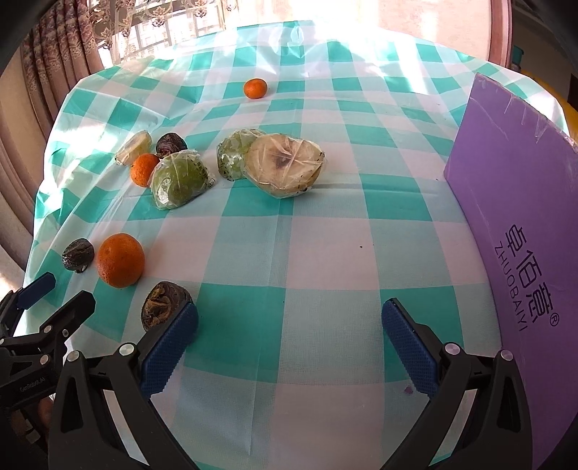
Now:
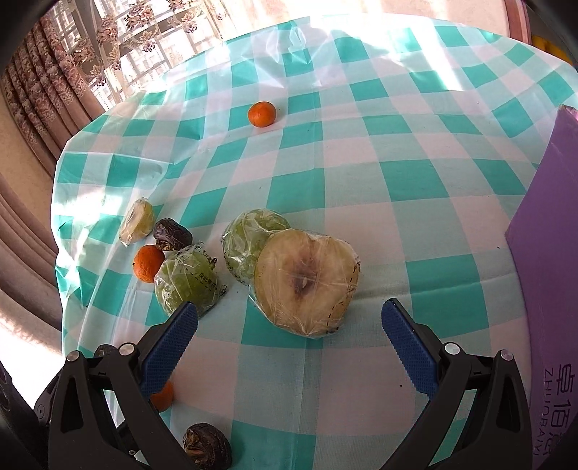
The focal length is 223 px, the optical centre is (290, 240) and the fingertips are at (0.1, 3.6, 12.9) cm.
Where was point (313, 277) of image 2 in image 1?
[290, 156]
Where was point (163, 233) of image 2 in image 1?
[167, 142]
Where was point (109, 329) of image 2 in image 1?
[86, 232]
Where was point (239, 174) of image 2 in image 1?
[231, 123]
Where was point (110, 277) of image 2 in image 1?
[96, 194]
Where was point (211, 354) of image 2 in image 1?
[192, 227]
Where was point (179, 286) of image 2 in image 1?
[179, 167]
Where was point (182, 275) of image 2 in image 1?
[184, 160]
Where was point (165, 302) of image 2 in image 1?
[161, 183]
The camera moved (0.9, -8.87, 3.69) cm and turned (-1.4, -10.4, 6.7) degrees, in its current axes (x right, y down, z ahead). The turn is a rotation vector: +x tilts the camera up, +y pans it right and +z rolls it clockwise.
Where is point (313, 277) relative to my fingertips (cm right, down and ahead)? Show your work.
Same point in image 1: (290, 156)
Lens distortion: small
With the camera's turn undone = (290, 156) rotated by (1.4, 10.4, -6.7) degrees = (321, 147)
Disparity in y = 147 - 277 = -130 px
Pixels from centre = 147 - 240 = -93 px
Depth = (focal length * move down - pixels from centre * move ahead) / disparity = (223 * (-8.87) - (-93) * 3.69) / (-130) = (-1978.01 - (-343.17)) / (-130) = -1634.84 / (-130) = 12.6 cm
Right of the camera = (x - centre x) * depth / focal length = (313 - 290) * 12.6 / 223 = 1.3 cm
Down from the camera = (y - centre y) * depth / focal length = (277 - 240) * 12.6 / 223 = 2.1 cm
From the fingertips = (right, down, depth) - fingertips = (1.3, 2.1, 12.6) - (0.1, 3.6, 12.9) = (1.2, -1.5, -0.3) cm
If I closed now, would that point be between the fingertips? maybe
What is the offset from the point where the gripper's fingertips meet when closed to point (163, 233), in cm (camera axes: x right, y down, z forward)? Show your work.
Same point in image 1: (167, 142)
Lens distortion: too large to triangulate
Depth by eye ≈ 17.6 cm
Right of the camera ≈ -11.4 cm
Down from the camera ≈ -0.6 cm
From the fingertips = (right, down, depth) - fingertips = (-11.4, -0.6, 17.6) - (0.1, 3.6, 12.9) = (-11.5, -4.2, 4.7) cm
If I closed now, would that point be between the fingertips? no
